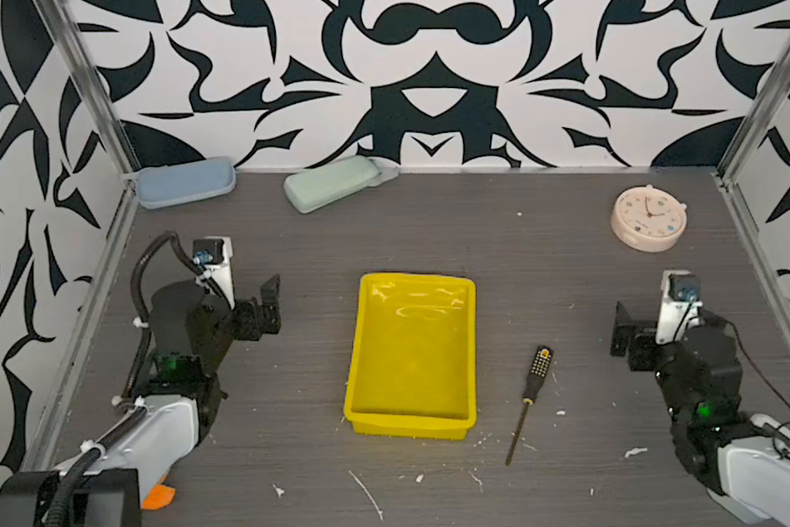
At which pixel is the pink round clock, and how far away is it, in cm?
(650, 218), 112.9 cm
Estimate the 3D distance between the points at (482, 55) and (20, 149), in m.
0.745
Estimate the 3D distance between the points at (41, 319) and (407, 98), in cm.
70.4
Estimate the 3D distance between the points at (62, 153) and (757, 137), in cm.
123.9
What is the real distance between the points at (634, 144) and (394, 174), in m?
0.477
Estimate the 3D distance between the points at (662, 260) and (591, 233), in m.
0.132
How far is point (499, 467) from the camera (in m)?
0.876
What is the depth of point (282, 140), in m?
1.226
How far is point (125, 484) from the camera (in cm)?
45.6
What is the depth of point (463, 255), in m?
1.116
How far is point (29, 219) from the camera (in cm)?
95.4
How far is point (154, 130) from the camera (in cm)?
119.5
